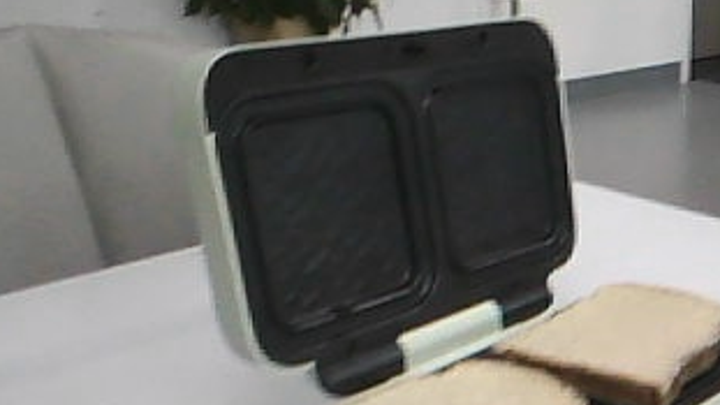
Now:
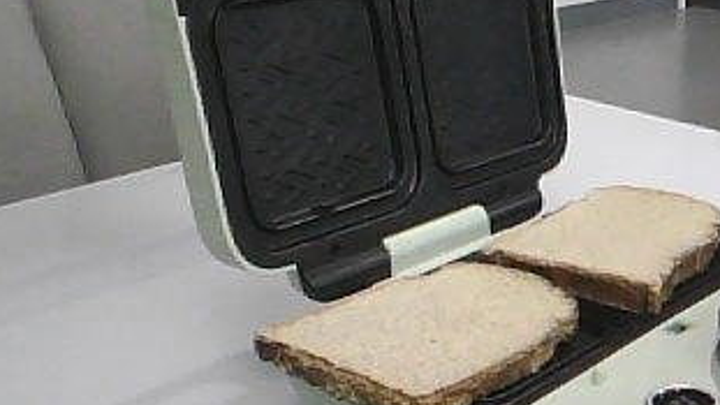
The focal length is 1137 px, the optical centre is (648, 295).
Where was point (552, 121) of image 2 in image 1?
[561, 220]
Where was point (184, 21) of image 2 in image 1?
[212, 138]
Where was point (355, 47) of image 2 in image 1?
[378, 153]
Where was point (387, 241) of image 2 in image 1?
[403, 338]
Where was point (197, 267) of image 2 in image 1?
[216, 357]
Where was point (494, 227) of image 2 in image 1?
[506, 323]
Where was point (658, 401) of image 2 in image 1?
out of view
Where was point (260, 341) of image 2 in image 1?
out of view
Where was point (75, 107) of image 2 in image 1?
[95, 193]
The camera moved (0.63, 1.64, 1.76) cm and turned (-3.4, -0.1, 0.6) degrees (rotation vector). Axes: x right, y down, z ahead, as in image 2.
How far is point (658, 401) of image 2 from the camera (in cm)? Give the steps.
Match in image 1: out of view, so can't triangulate
Depth ≈ 46.4 cm
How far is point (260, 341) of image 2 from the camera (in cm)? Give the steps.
Match in image 1: out of view, so can't triangulate
Depth ≈ 52.1 cm
